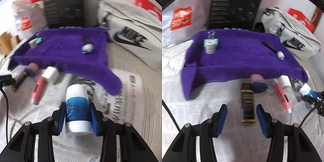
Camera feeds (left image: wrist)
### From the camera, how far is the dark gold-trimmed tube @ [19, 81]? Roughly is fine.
Roughly 6 inches

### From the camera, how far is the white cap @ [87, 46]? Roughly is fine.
Roughly 8 inches

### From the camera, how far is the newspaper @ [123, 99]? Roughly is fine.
Roughly 5 inches

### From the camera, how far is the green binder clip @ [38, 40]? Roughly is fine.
Roughly 10 inches

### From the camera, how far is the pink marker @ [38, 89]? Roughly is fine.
Roughly 6 inches

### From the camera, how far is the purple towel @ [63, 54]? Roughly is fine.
Roughly 8 inches

